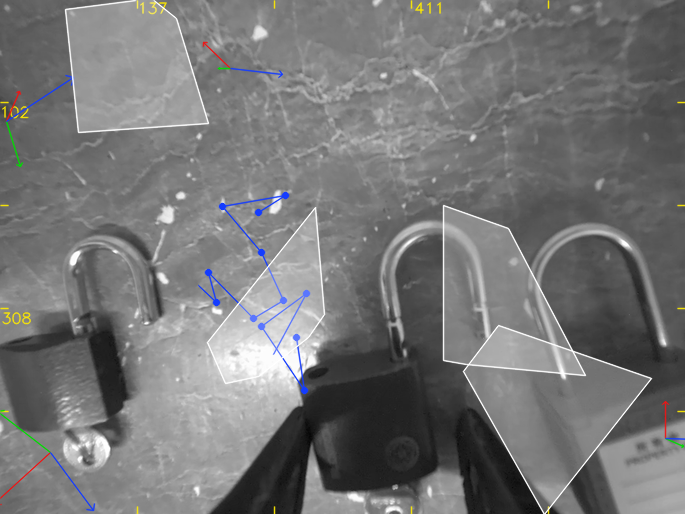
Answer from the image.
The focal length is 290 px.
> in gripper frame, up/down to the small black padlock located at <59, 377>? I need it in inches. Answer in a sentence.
In end-effector coordinates, the vertical delta from the gripper's pointing axis to the small black padlock located at <59, 377> is 0.5 inches up.
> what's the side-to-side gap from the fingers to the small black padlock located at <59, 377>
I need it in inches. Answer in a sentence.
In the left-right direction, the small black padlock located at <59, 377> is displaced from the claw by 4.1 inches left.
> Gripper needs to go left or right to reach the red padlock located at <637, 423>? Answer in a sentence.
To line up with the red padlock located at <637, 423>, the gripper must shift right.
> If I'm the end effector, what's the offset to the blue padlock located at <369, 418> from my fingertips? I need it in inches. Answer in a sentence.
Getting the fingertips onto the blue padlock located at <369, 418> requires moving 0.1 inches left, 0.4 inches up and 0.2 inches back.
